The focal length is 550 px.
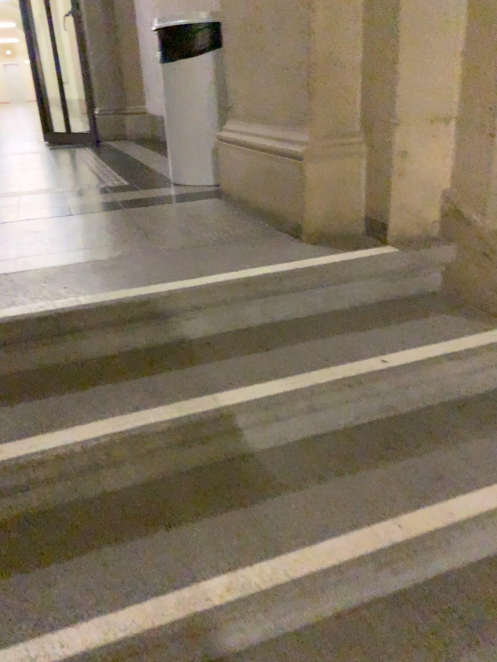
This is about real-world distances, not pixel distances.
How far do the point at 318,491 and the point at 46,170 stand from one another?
117 inches

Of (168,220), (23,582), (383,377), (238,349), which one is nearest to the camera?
(23,582)

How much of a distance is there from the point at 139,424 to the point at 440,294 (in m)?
0.95

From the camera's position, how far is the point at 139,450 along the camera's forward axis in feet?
3.58

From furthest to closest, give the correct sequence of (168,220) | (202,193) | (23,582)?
1. (202,193)
2. (168,220)
3. (23,582)

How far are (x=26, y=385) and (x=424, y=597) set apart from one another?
0.93 meters

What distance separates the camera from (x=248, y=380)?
1.21m

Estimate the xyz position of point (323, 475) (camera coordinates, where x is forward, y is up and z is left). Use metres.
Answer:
(1.14, -0.31, -0.16)

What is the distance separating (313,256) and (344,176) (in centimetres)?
32

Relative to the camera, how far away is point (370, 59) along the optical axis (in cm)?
149

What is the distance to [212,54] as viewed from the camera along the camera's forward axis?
2.33m

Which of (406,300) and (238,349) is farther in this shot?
(406,300)

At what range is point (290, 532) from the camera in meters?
1.00

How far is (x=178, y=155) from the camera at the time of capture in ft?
8.75

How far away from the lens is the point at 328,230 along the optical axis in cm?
166

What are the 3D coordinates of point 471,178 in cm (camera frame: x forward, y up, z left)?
(143, 38, -58)

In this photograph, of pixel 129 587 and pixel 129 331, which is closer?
pixel 129 587

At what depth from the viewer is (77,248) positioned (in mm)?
1698

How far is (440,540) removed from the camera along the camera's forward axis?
1.02 meters

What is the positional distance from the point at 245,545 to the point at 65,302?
670 millimetres

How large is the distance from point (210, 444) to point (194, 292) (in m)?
0.38

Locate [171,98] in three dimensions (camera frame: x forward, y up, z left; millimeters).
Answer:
(2582, 1059, 359)

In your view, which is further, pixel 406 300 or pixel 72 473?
pixel 406 300
